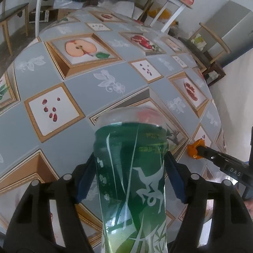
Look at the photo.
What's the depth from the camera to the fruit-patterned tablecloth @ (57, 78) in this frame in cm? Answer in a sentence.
It's roughly 14.9 cm from the lens.

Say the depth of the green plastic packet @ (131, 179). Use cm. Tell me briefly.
Maybe 7.3 cm.

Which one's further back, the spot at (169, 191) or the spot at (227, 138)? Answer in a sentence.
The farther one is the spot at (227, 138).

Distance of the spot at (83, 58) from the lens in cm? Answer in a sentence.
The camera is 18.3 cm from the spot at (83, 58).

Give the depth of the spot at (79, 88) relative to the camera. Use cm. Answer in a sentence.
I'd say 15.9 cm.

